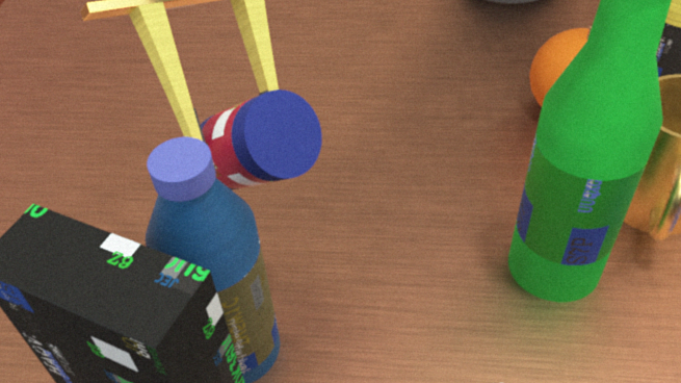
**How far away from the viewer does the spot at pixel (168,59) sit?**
The camera is separated from the spot at pixel (168,59) by 36.6cm.

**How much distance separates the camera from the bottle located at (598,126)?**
Relative to the camera, the bottle located at (598,126) sits at a depth of 34.7cm.

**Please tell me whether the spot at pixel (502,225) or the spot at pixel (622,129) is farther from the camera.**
Of the spot at pixel (502,225) and the spot at pixel (622,129), the one with the larger depth is the spot at pixel (502,225).

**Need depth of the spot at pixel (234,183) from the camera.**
Along the camera's viewing axis, the spot at pixel (234,183) is 38.4cm out.

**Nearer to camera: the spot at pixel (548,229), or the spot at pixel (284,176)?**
Weighing the spot at pixel (548,229) against the spot at pixel (284,176) for camera distance, the nearer is the spot at pixel (284,176).

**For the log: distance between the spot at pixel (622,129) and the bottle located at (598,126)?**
The segment joining the spot at pixel (622,129) and the bottle located at (598,126) has a length of 1.1cm.

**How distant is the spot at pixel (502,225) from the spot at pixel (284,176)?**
Measured in 3D, the distance from the spot at pixel (284,176) to the spot at pixel (502,225) is 20.8cm.

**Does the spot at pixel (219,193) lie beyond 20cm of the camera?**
yes

